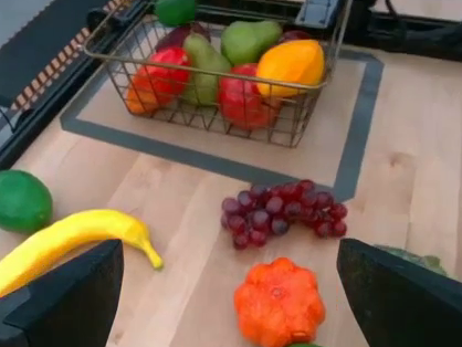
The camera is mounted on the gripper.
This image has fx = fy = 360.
the orange pumpkin at pixel (x=279, y=306) physical width (centimeters) = 6.9
farther item, the green pear at pixel (x=208, y=60) vs the orange pumpkin at pixel (x=279, y=306) = green pear
the green lime at pixel (x=16, y=198) depth from viewpoint (centimeters) = 37.9
Euclidean distance the green lime at pixel (x=16, y=198) to the green pear at pixel (x=208, y=60) (centimeters) = 28.2
est. distance the orange pumpkin at pixel (x=279, y=306) to the banana at pixel (x=97, y=224) (centimeters) = 20.4
